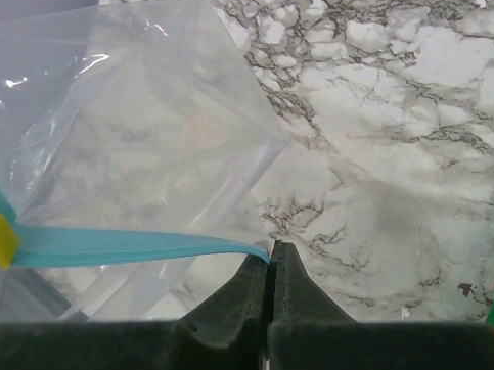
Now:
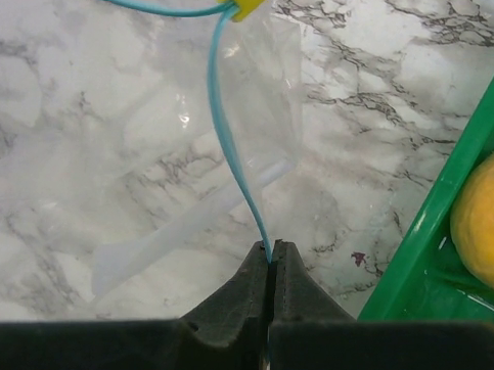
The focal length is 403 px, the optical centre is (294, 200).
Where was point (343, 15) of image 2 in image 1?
[412, 53]
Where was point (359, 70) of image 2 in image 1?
[437, 104]
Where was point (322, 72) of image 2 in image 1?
[401, 112]
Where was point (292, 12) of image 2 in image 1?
[363, 60]
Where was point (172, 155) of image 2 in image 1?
[277, 210]
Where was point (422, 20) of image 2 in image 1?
out of view
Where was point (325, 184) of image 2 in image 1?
[422, 220]
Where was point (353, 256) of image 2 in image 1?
[460, 287]
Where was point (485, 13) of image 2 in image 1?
out of view
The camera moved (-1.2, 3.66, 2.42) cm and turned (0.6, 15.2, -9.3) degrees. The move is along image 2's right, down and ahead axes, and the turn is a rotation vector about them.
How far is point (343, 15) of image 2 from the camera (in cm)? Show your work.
Match in image 1: (412, 53)
Lens distortion: small
With the camera's turn undone = (412, 53) rotated by (-0.6, -15.2, 9.3) degrees = (323, 76)
Shift in y = 76 - 15 = 61 px
Pixels from centre = 76 - 200 = -124 px
Depth = (focal length * move down - pixels from centre * move ahead) / shift = (403 * 3.66 - (-124) * 2.42) / 61 = (1474.98 - (-300.08)) / 61 = 1775.06 / 61 = 29.1 cm
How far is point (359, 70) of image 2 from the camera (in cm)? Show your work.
Match in image 1: (437, 104)
Lens distortion: small
With the camera's turn undone = (437, 104) rotated by (-0.6, -15.2, 9.3) degrees = (337, 128)
Shift in y = 128 - 70 = 58 px
Pixels from centre = 128 - 200 = -72 px
Depth = (focal length * move down - pixels from centre * move ahead) / shift = (403 * 3.66 - (-72) * 2.42) / 58 = (1474.98 - (-174.24)) / 58 = 1649.22 / 58 = 28.4 cm
